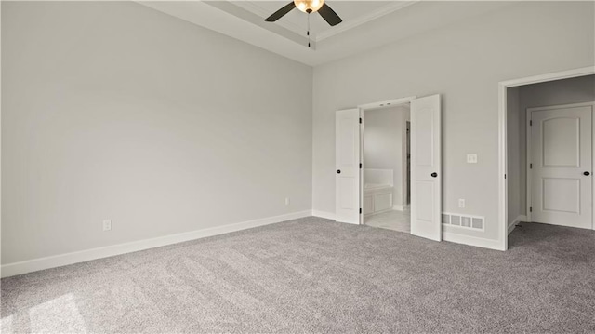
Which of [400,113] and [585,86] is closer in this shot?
[585,86]

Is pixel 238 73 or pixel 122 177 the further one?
pixel 238 73

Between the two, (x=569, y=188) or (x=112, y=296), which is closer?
(x=112, y=296)

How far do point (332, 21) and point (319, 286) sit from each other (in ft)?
8.52

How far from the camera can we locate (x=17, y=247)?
2.81 m

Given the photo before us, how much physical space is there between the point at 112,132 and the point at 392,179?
5.69 m

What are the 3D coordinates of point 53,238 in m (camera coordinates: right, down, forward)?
(-2.60, 0.76, 3.00)

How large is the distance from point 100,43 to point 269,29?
86.5 inches

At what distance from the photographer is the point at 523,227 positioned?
4.73 metres

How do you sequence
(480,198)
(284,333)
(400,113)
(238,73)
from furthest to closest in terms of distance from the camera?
(400,113) → (238,73) → (480,198) → (284,333)

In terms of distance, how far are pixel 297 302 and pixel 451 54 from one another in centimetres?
390

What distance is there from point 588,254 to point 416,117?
2.62 metres

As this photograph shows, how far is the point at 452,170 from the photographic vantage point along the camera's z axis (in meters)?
4.02

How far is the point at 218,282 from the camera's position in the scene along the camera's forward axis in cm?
261

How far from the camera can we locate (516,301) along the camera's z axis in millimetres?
2248

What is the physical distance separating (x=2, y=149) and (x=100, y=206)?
1.01 meters

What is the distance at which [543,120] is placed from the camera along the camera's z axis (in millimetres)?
5078

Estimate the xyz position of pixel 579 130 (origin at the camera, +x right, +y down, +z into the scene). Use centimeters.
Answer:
(474, -61, 473)

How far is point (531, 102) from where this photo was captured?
5160 mm

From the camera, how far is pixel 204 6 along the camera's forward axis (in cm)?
353

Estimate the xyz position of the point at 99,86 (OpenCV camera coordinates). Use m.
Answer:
(-2.30, -0.94, 3.25)

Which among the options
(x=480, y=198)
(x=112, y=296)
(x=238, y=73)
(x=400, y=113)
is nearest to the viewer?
(x=112, y=296)

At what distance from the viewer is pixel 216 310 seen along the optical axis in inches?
84.0
